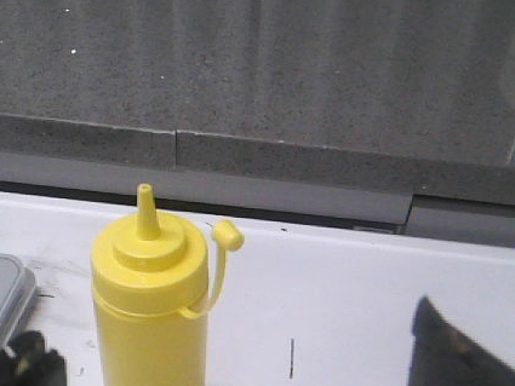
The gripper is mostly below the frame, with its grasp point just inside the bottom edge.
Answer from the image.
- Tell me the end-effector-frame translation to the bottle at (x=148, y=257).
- 39 mm left; 53 mm down; 163 mm forward.
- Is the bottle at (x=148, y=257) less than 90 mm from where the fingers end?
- No.
